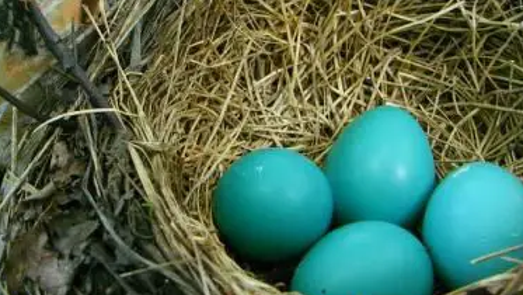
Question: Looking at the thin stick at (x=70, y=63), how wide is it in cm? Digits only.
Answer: 0.3

